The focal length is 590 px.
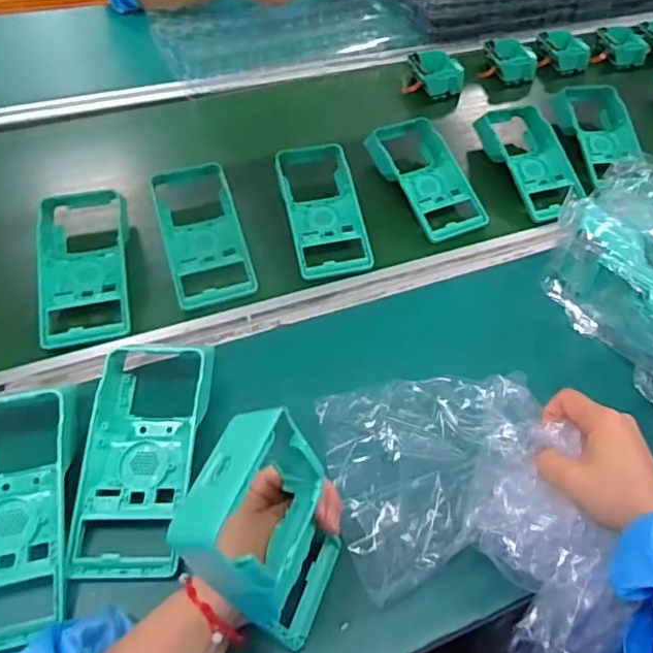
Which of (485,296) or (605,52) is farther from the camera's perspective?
(605,52)

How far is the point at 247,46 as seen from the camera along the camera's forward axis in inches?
35.88

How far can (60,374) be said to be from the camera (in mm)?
565

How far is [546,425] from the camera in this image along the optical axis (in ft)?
1.42

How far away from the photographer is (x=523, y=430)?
17.55 inches

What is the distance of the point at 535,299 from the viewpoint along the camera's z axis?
1.993ft

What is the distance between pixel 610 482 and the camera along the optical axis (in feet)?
1.25

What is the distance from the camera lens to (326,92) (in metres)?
0.90

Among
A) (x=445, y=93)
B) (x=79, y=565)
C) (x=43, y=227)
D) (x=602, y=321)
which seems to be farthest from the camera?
(x=445, y=93)

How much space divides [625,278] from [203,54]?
2.316 ft

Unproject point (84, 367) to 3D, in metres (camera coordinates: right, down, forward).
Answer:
(-0.222, 0.036, 0.575)

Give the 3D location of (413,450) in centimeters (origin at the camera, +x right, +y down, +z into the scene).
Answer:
(7.3, 10.2, 49.5)

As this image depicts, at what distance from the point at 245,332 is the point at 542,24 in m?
0.81

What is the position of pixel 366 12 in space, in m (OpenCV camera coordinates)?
(0.073, -0.570, 1.013)

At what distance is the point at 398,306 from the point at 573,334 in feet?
0.60

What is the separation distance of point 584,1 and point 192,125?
72.9 centimetres

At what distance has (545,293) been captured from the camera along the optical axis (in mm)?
606

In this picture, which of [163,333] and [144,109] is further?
[144,109]

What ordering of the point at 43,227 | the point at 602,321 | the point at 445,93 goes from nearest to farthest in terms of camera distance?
1. the point at 602,321
2. the point at 43,227
3. the point at 445,93

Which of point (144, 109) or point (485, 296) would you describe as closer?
point (485, 296)

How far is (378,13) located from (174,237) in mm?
644

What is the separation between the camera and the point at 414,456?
0.50 meters

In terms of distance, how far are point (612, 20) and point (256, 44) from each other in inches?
25.94
